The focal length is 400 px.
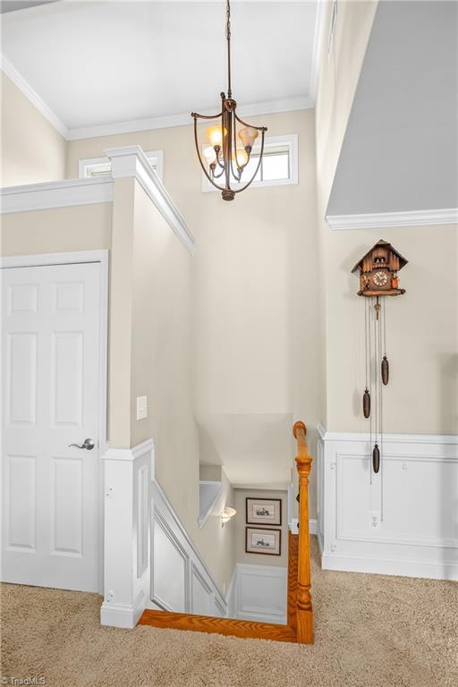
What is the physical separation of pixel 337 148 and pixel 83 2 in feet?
7.06

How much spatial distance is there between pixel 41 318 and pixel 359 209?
7.65ft

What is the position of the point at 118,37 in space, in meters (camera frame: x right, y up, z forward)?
(-0.85, 2.36, 3.08)

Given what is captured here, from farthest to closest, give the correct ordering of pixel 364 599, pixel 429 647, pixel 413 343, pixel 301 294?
pixel 301 294 > pixel 413 343 > pixel 364 599 > pixel 429 647

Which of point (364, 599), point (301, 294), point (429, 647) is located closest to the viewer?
point (429, 647)

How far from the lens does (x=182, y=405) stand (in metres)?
3.51

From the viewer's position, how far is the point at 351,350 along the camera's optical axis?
3.00m

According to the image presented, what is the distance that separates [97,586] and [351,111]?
299 cm

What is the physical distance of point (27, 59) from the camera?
330cm

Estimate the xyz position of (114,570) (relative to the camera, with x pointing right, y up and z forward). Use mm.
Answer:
(-648, -1279, 2258)

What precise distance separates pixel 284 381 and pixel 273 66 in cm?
274

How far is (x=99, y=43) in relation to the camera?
3.15 metres

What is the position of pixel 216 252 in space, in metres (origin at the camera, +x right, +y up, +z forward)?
(-0.13, 0.89, 3.92)

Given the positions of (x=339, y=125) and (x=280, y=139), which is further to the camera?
(x=280, y=139)

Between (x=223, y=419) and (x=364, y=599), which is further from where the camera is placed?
(x=223, y=419)

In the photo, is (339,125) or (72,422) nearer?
(339,125)

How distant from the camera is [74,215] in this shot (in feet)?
8.64

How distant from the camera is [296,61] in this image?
3.34m

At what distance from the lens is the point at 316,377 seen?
147 inches

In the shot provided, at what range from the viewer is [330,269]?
10.0 ft

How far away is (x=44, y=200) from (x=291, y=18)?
2.21 meters

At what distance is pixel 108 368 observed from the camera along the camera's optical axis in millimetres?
2559

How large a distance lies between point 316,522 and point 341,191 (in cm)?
278
